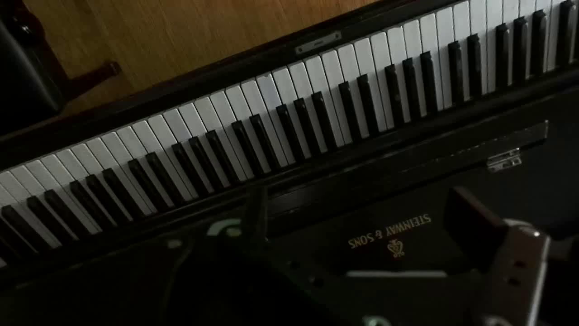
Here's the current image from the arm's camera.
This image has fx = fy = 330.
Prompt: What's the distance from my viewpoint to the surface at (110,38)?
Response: 1130 mm

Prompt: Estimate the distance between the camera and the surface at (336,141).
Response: 521 mm

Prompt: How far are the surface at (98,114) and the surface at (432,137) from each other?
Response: 499 mm

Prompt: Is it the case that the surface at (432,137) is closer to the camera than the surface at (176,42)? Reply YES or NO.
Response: YES

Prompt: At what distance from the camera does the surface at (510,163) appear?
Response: 482 mm

